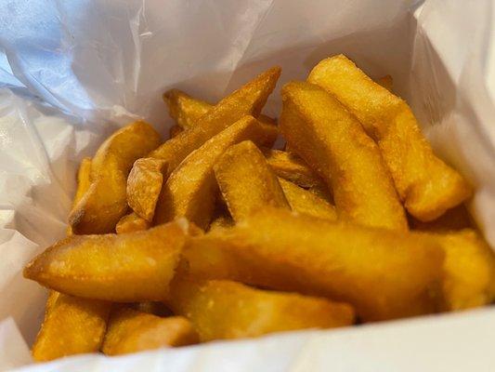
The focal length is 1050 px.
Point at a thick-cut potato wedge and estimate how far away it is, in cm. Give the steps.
Location: (324, 262)
Opposite edges: (188, 244), (441, 277)
Apparent span = sqrt((441 - 188)^2 + (277 - 244)^2) = 255 px
True span: about 7.0 cm
Depth = focal length * true span / apparent span = 1050 * 7.0 / 255 = 28.8 cm
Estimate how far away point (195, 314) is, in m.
0.31
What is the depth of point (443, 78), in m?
0.35
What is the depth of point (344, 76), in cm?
36.4
